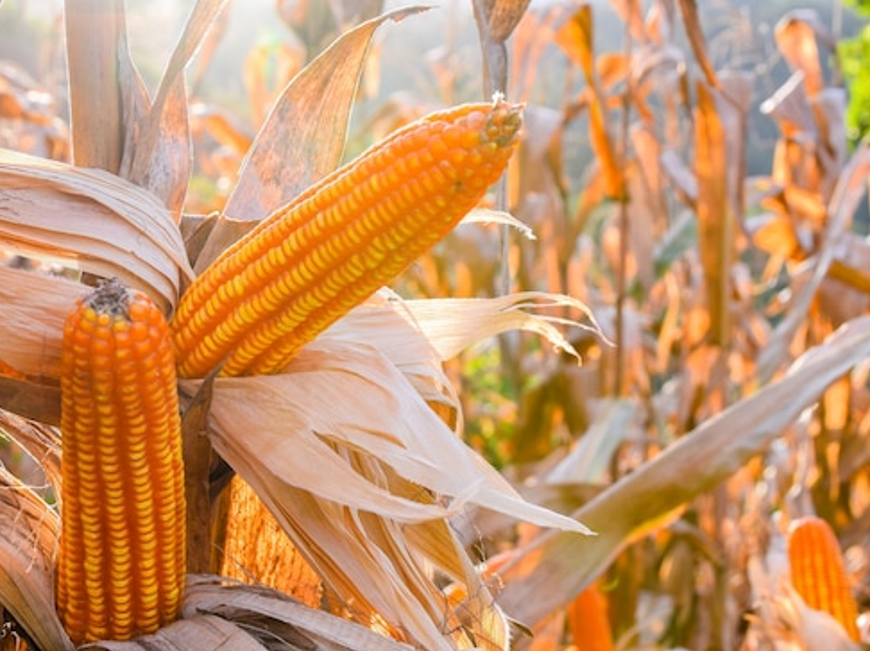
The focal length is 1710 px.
Which is further off, the point at (267, 467) or the dried corn leaf at (686, 471)?
=> The dried corn leaf at (686, 471)
Which is further off, the yellow corn cob at (120, 471) or the papery husk at (382, 473)?
=> The papery husk
Which is further off, the point at (602, 535) or the point at (315, 521)?
=> The point at (602, 535)
